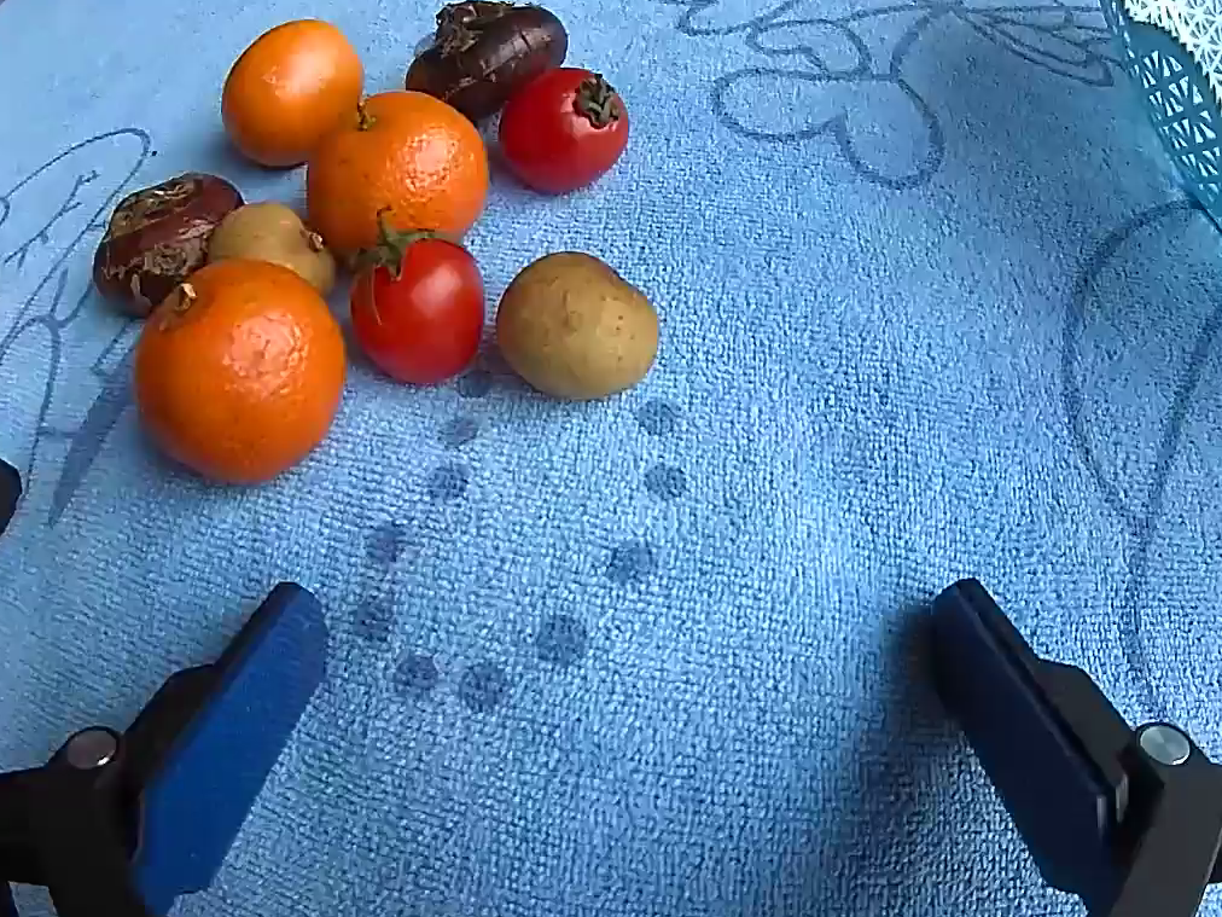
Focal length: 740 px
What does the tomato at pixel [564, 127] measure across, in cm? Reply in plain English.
I'd say 2.8 cm.
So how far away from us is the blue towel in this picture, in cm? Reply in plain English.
Close to 8.8 cm.
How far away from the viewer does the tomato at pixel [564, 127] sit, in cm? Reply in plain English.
Somewhere near 15.2 cm.
